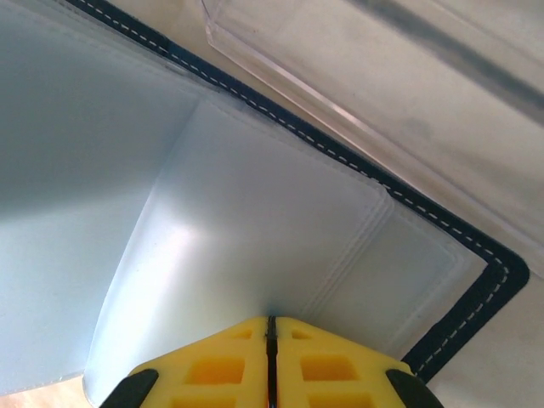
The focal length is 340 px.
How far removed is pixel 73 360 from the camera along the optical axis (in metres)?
0.111

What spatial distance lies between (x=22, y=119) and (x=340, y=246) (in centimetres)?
7.7

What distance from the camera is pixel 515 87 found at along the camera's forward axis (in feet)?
0.230

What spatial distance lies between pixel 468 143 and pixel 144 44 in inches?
3.44

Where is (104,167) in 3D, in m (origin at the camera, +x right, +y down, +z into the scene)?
(-0.042, -0.010, 0.084)

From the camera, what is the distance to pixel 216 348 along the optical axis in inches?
2.84

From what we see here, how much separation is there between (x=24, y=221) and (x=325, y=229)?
73mm

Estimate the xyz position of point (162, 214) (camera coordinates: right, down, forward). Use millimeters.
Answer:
(-31, 2, 94)

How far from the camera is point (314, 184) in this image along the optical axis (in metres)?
0.082

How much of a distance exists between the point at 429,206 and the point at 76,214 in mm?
88

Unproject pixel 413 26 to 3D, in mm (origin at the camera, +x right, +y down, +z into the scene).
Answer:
(31, -40, 73)

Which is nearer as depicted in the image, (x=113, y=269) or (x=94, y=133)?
(x=94, y=133)

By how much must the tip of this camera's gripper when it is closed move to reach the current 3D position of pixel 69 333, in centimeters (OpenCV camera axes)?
(-6.5, 0.4, 1.1)

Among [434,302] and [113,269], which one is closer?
[434,302]

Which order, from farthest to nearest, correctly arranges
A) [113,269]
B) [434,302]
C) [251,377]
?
1. [113,269]
2. [434,302]
3. [251,377]

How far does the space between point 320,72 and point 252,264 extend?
5.2 centimetres

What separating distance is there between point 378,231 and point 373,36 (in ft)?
0.149

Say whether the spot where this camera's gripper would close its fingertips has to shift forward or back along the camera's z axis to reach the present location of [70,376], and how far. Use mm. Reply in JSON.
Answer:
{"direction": "forward", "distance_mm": 21}

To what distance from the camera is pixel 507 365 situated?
8.1cm

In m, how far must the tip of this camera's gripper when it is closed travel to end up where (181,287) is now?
0.029

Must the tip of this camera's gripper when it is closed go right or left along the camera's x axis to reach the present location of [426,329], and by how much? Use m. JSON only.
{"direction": "right", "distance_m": 0.038}

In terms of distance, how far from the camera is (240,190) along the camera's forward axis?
0.087m

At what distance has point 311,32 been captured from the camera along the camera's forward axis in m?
0.080

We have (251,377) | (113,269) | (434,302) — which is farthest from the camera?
(113,269)

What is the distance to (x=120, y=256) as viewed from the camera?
10.0cm

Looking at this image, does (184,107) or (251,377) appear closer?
(251,377)

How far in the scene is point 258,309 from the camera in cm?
9.2
